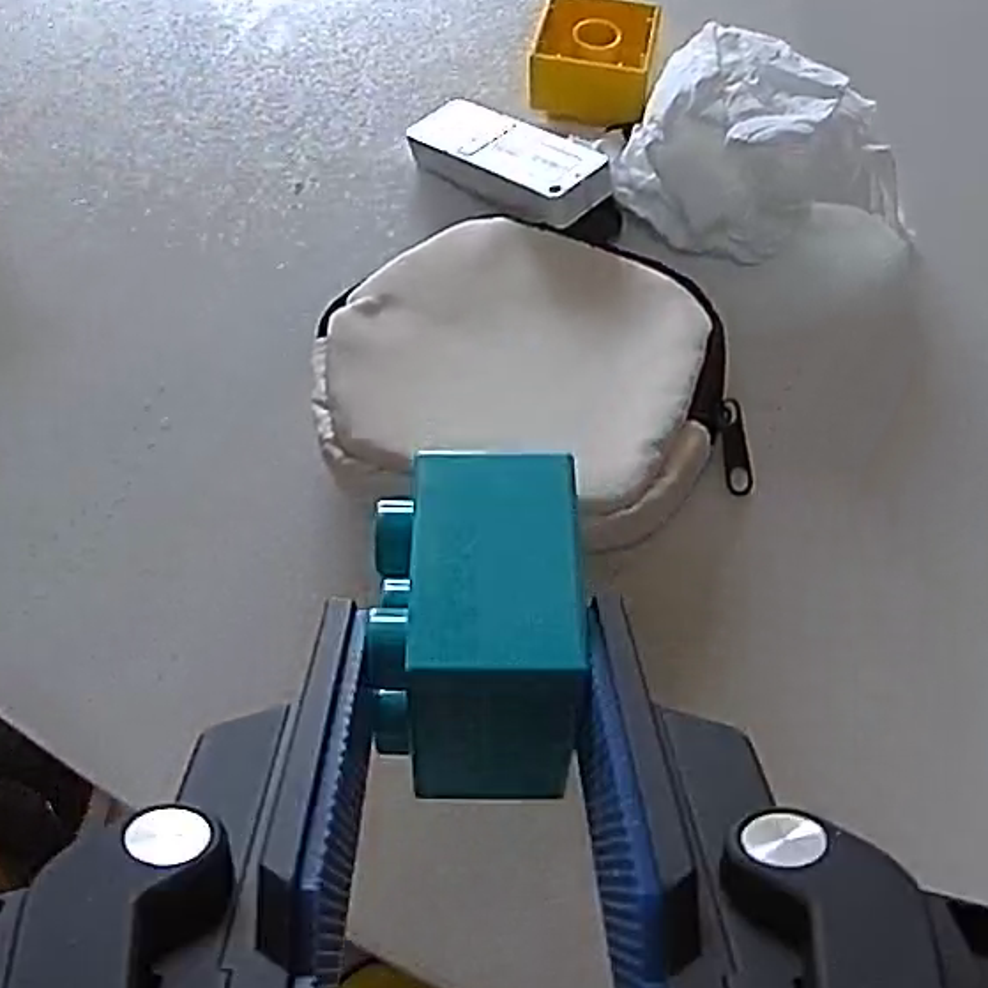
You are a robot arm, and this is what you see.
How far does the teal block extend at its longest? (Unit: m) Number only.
0.041

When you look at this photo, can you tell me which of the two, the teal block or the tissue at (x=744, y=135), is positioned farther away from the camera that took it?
tissue

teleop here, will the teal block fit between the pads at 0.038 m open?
yes

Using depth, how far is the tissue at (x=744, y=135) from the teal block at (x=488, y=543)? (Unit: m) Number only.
0.155

